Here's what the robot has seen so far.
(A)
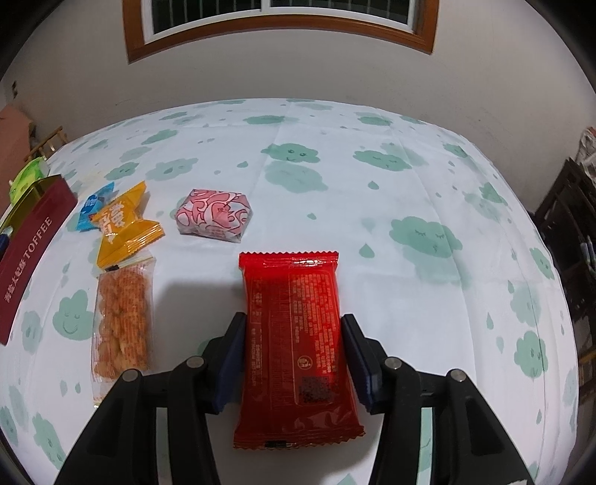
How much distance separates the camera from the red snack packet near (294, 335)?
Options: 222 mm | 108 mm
108 mm
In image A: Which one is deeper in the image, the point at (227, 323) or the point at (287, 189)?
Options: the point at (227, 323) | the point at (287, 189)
the point at (287, 189)
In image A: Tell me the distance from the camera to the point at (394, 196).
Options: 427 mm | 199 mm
199 mm
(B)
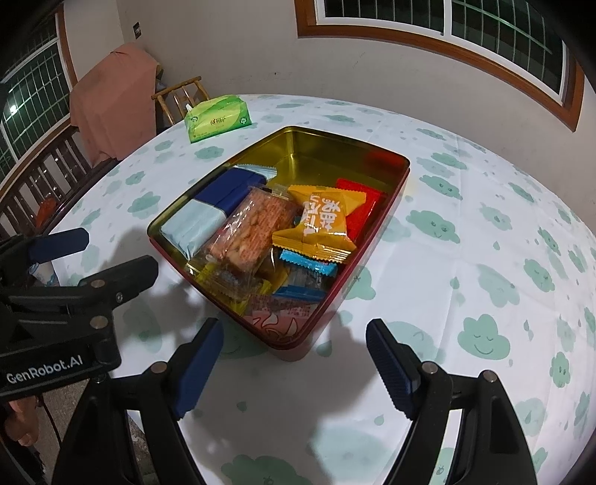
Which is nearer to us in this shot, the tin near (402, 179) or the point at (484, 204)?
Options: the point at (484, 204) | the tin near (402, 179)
the tin near (402, 179)
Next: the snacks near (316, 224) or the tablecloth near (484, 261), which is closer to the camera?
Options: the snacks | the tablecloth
the snacks
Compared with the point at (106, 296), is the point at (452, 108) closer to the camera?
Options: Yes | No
No
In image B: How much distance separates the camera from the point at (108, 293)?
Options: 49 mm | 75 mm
75 mm
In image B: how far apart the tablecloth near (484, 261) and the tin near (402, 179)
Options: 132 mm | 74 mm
132 mm
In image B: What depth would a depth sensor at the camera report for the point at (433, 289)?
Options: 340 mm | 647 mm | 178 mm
178 mm
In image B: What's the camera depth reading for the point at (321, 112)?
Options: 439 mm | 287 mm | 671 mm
439 mm
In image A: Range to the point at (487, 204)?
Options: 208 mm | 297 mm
208 mm
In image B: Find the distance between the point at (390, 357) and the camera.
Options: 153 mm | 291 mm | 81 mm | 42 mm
81 mm
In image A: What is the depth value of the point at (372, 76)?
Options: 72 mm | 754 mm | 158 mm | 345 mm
754 mm
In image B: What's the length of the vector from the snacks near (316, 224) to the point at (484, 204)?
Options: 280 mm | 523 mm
280 mm
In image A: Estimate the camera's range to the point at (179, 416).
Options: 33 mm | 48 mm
48 mm
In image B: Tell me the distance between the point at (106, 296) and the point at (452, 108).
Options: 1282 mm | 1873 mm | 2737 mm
1282 mm
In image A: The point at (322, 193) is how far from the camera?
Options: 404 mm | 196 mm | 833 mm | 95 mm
196 mm
